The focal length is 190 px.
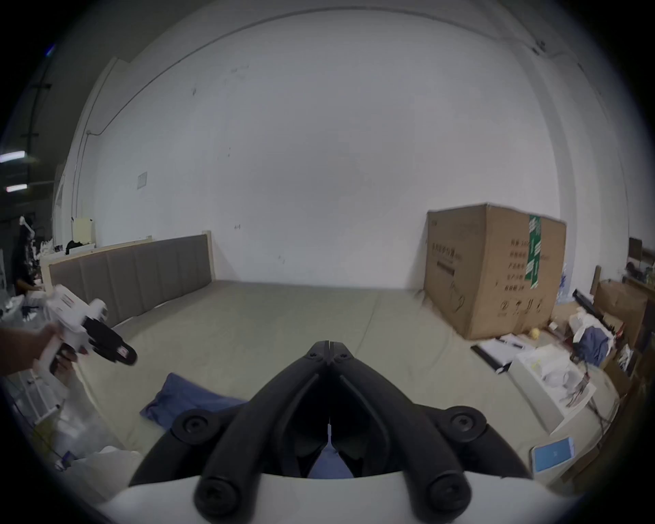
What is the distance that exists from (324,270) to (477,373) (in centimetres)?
98.5

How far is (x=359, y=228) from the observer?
1.14 meters

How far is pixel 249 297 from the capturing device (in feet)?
3.30

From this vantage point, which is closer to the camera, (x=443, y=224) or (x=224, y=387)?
(x=224, y=387)

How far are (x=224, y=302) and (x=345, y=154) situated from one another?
1101 mm

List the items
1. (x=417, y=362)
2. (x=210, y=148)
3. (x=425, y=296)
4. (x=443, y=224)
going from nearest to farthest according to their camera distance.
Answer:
(x=417, y=362) < (x=443, y=224) < (x=425, y=296) < (x=210, y=148)

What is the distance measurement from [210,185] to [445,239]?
5.178 feet

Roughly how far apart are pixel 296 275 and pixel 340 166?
0.74 m

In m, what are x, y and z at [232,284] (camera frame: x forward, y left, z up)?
(1.231, 0.648, -0.152)

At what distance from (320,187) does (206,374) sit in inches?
42.92

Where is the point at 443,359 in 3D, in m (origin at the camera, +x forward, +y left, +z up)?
(0.481, -0.358, -0.298)

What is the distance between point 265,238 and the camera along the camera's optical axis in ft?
4.08

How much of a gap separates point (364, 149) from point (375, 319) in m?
0.96

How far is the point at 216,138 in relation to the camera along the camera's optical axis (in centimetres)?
115.1

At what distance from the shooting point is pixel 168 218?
134.7cm

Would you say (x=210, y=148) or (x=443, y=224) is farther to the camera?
(x=210, y=148)

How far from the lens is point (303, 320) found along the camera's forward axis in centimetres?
77.0

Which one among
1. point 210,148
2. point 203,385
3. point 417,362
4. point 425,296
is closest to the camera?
point 203,385

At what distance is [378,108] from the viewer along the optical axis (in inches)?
37.96

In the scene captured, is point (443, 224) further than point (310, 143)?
No

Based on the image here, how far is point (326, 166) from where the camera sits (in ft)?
3.59

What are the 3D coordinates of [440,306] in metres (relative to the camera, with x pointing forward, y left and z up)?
(0.840, -0.561, -0.216)

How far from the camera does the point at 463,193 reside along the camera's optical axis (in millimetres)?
991
